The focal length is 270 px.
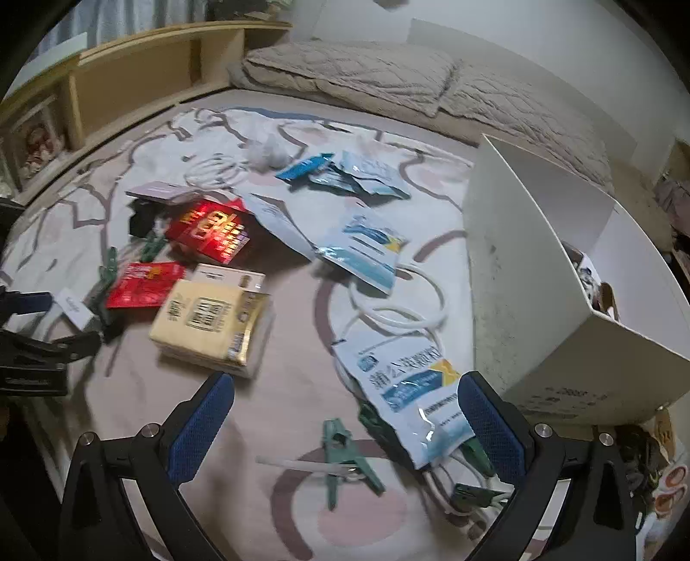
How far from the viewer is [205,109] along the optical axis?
44.6 centimetres

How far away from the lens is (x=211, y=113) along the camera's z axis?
42.7 cm

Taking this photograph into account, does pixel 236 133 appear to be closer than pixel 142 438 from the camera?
No

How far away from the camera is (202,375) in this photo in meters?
0.150

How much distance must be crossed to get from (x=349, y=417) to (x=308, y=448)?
0.103 feet

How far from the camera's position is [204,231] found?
0.650ft

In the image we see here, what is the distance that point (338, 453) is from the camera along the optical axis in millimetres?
133

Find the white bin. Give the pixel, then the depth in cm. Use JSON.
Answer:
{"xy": [539, 302], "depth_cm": 11.2}

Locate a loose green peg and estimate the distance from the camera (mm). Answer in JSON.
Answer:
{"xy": [343, 453], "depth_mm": 133}

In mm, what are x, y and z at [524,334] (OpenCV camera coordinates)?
(97, 20, 122)

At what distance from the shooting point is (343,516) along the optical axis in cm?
10.9

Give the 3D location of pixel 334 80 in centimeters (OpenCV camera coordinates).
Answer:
(-4.0, -68.0, 63.1)

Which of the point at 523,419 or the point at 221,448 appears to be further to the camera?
the point at 221,448

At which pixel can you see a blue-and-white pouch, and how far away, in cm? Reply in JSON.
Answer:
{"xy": [410, 389], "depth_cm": 14.7}

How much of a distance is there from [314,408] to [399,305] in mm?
102

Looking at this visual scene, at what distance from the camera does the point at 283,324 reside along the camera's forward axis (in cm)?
18.3

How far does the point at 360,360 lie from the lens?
0.543 feet

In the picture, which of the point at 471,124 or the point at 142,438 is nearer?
the point at 142,438

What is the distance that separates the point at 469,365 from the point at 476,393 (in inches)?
3.96

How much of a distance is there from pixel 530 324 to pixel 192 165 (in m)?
0.457
